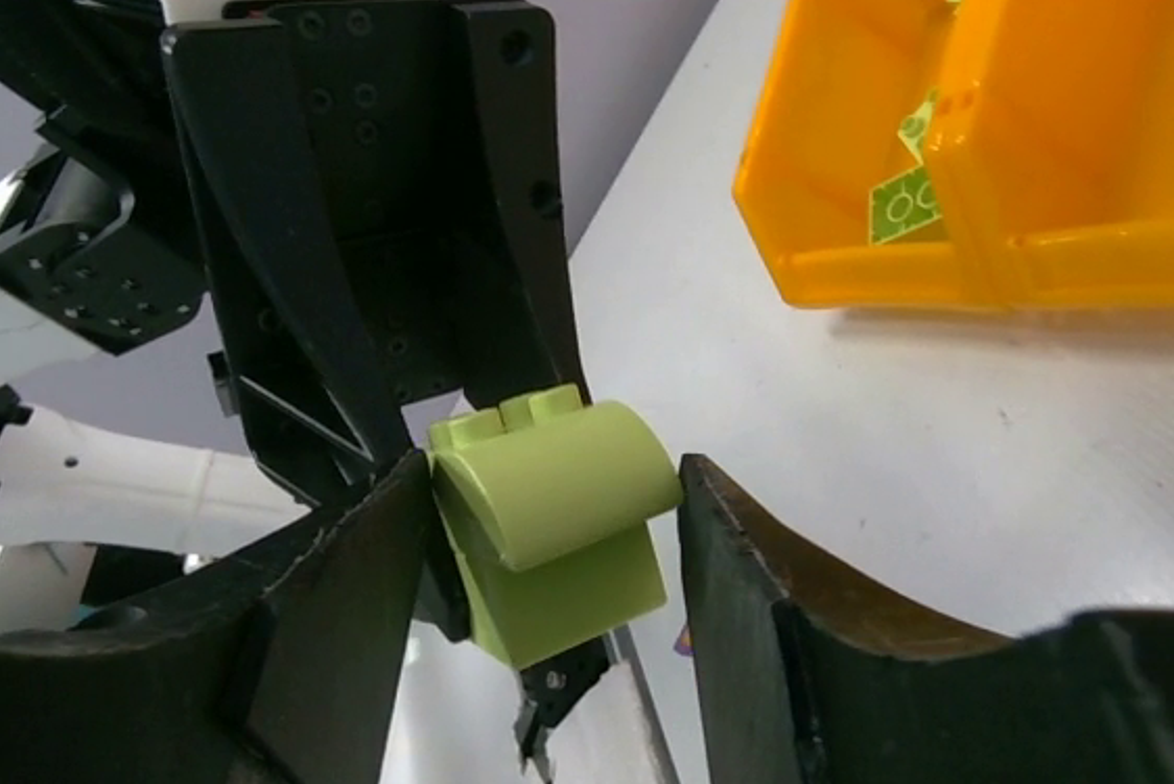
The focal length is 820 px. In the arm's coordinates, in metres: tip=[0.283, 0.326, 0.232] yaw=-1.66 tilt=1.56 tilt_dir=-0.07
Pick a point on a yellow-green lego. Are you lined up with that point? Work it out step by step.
Yellow-green lego: pixel (552, 483)
Going straight down, the gripper lands at: (551, 467)
Gap right in the picture ≈ 0.015 m
Gap up in the picture ≈ -0.014 m
Picture right, in the arm's axes = (cos(yaw), sin(yaw)) = (cos(-1.66), sin(-1.66)) = (-0.089, -0.996)
Picture up, in the arm's axes = (-sin(yaw), cos(yaw)) = (0.996, -0.089)
Move = gap right × picture right + gap up × picture up = 0.015 × (-0.089, -0.996) + (-0.014) × (0.996, -0.089) = (-0.015, -0.014) m
New position = tip + move = (0.283, 0.326) + (-0.015, -0.014) = (0.268, 0.312) m
Length of the move = √((-0.015)² + (-0.014)²) = 0.021 m
Lined up (within 0.02 m)? 0.021 ≥ 0.02, so no
